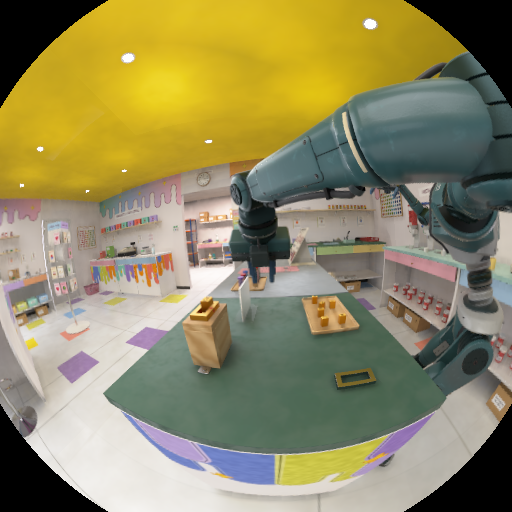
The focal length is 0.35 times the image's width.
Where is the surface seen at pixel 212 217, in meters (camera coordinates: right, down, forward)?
(-1.558, -1.378, 6.147)

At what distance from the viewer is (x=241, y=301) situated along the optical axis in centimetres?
48.3

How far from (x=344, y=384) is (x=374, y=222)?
3644 millimetres

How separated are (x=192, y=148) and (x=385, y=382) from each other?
3.13m

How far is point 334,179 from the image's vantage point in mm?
114

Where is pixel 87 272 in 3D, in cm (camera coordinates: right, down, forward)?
(-467.6, 45.8, 335.3)

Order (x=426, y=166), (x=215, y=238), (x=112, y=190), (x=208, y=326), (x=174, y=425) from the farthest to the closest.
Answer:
(x=215, y=238), (x=112, y=190), (x=208, y=326), (x=174, y=425), (x=426, y=166)

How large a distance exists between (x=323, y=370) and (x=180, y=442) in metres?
0.29

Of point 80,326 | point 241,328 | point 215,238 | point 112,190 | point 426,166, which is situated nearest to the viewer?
point 426,166

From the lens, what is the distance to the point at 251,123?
6.051 ft

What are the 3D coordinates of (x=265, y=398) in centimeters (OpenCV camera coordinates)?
(1.5, 22.9, 22.2)

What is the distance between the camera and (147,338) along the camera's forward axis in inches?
66.99

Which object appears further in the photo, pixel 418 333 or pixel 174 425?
pixel 418 333

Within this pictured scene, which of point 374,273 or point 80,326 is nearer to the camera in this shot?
point 80,326

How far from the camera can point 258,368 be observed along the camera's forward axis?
0.30m

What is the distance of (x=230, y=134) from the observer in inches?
82.15

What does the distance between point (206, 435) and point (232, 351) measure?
0.705ft

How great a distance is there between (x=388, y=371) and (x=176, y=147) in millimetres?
3092

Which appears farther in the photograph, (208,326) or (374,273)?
(374,273)

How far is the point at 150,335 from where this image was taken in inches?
69.90

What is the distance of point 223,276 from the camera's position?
184.53 inches

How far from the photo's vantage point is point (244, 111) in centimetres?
156.8

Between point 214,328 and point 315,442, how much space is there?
0.25m
